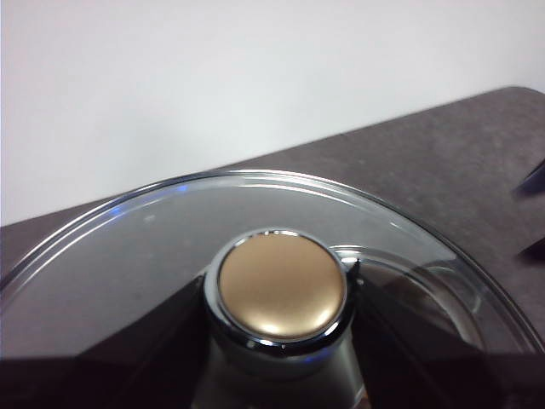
(1) Where in the image can you see the lid?
Solution: (171, 246)
(2) does point (2, 330) exceed 8.8 centimetres in distance from the camera
Yes or no?
Solution: yes
(3) From point (370, 313), how far is point (108, 65)? Use cm.
Solution: 65 centimetres
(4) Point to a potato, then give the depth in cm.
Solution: potato not found
